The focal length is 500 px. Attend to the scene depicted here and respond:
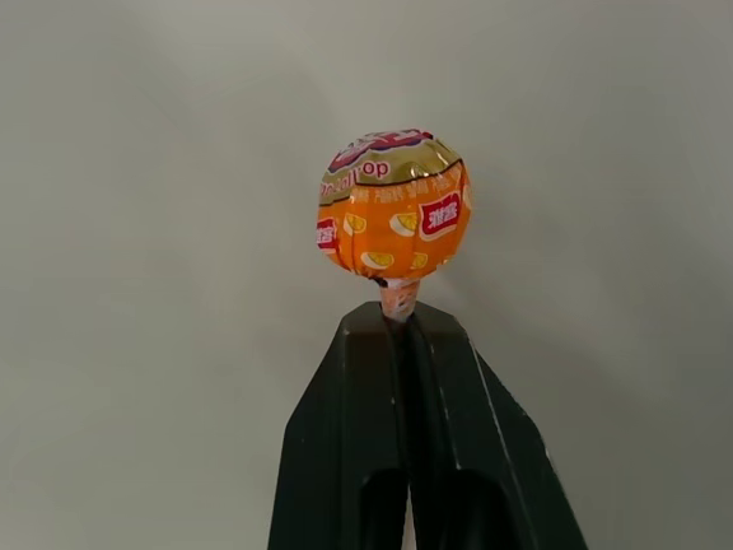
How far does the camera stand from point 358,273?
0.08m

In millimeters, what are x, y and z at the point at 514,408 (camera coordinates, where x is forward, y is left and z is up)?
(68, -20, -18)

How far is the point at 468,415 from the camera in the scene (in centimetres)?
6.5

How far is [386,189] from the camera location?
0.256 feet

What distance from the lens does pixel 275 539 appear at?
0.179 ft

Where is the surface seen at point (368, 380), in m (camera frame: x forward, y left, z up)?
(0.071, 0.000, -0.015)

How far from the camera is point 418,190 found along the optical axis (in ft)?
0.26

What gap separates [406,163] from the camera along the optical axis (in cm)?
8.0

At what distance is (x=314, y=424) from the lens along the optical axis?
0.07m

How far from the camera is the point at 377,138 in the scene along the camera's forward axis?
87 millimetres

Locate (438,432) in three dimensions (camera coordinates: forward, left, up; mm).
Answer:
(63, -9, -20)

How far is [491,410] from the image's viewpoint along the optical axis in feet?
0.22
